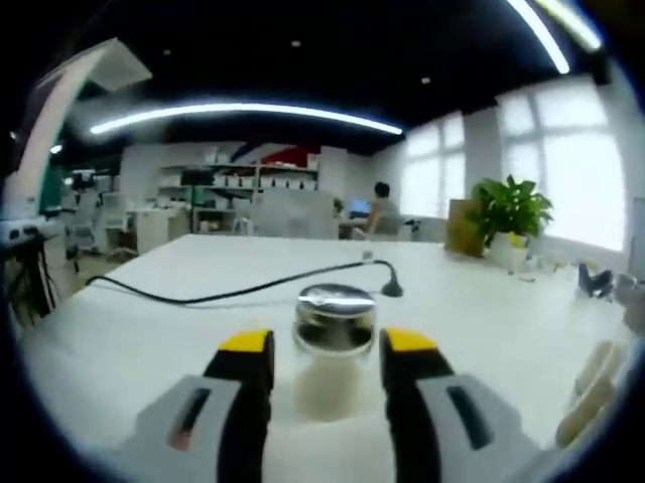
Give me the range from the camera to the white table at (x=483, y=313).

0.260 m

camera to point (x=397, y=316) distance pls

0.265 m

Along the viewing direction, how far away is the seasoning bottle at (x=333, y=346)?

0.092 m

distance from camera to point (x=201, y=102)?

2.513 m

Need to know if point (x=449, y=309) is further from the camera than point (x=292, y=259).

No

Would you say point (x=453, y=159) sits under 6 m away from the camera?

Yes

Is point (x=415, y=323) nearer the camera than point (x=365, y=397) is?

No

